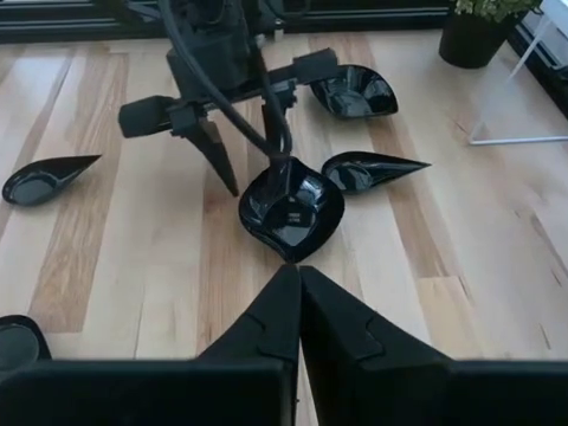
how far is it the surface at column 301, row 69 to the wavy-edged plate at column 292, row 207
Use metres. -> about 0.113 m
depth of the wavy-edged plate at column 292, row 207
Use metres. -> about 0.329 m
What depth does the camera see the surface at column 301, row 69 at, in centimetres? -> about 30.6 cm
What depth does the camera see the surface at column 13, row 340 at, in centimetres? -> about 25.9 cm
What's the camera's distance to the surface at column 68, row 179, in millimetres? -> about 345 mm
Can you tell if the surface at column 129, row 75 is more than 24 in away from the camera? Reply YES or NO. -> NO
